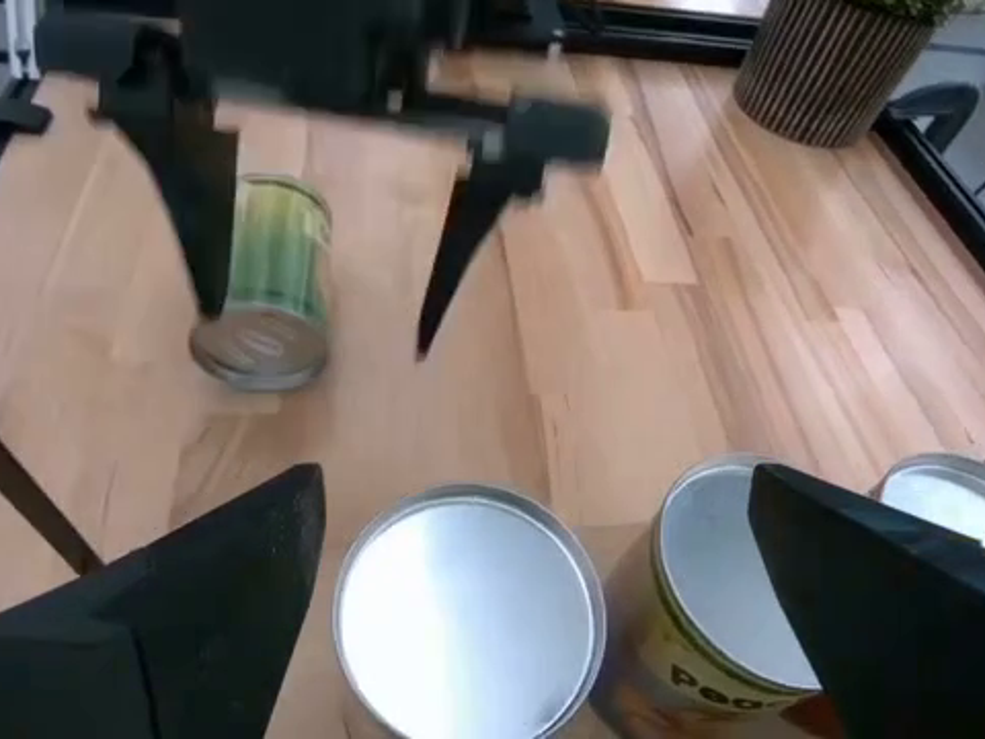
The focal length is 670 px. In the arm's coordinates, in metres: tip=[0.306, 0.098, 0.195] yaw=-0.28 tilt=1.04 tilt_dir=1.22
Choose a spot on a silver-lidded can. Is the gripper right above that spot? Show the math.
Silver-lidded can: at (949, 489)
Where the gripper would land: (492, 630)
Error right in the image ≈ 0.148 m
Error up in the image ≈ 0.051 m
Image right, in the arm's axes = (cos(yaw), sin(yaw)) = (cos(-0.28), sin(-0.28)) = (0.961, -0.276)
Image up, in the arm's axes = (-sin(yaw), cos(yaw)) = (0.276, 0.961)
Move = error right × image right + error up × image up = 0.148 × (0.961, -0.276) + 0.051 × (0.276, 0.961) = (0.156, 0.008) m
Goal = tip + move = (0.306, 0.098) + (0.156, 0.008) = (0.462, 0.106) m
Length of the move = √(0.156² + 0.008²) = 0.156 m
Lined up (within 0.02 m)? 0.156 ≥ 0.02, so no
